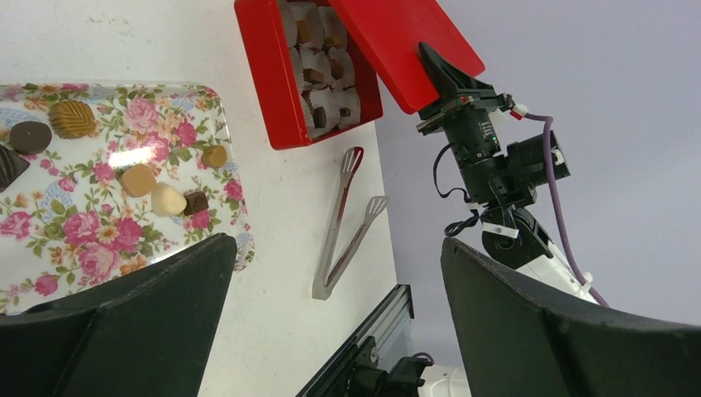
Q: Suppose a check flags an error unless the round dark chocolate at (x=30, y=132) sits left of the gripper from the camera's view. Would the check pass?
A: yes
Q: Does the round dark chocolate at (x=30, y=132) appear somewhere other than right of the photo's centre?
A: yes
